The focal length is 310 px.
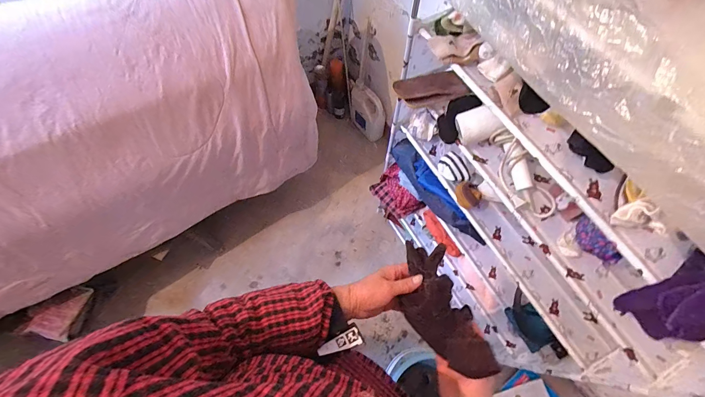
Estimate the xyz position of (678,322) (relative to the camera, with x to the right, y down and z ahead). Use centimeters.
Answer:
(42.7, 16.2, 40.8)

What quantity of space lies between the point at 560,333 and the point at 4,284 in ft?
5.02

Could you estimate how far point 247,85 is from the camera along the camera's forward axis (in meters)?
0.90

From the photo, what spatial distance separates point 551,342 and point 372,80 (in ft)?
4.19

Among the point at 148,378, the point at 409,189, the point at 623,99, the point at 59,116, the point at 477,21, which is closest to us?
the point at 148,378

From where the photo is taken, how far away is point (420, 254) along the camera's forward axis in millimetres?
501

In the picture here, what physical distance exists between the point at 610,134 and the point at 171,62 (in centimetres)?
92.1

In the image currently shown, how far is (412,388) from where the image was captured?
1.22 m

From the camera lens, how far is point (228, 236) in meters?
1.40

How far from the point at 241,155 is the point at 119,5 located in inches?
19.09

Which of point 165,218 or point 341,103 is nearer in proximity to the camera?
point 165,218

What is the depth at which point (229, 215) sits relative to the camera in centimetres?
130.4

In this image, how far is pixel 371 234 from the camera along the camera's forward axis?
1.55 m

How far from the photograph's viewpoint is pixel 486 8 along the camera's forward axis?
0.44 m

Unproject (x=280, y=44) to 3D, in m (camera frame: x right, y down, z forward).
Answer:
(-0.206, -0.439, 0.890)

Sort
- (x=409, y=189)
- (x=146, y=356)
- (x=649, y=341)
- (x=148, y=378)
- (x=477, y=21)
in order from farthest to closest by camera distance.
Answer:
(x=409, y=189)
(x=649, y=341)
(x=477, y=21)
(x=146, y=356)
(x=148, y=378)

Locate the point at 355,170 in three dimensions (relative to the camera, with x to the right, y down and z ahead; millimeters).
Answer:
(15, -162, 1796)

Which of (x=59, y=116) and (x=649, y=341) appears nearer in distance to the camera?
(x=649, y=341)

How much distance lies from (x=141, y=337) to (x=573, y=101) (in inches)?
19.84

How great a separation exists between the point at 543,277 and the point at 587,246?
0.21 m

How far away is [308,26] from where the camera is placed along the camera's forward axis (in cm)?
150.2

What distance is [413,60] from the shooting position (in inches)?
29.31

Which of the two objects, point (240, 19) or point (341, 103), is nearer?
point (240, 19)
